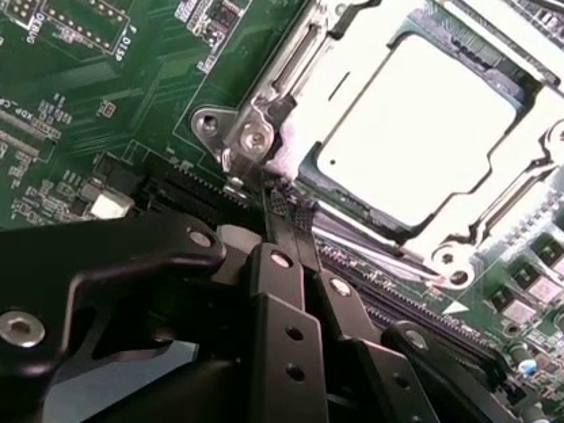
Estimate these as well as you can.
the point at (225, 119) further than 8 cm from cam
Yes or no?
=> yes
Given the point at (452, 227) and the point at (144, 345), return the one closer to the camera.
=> point at (144, 345)
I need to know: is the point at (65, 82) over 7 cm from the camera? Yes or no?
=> yes
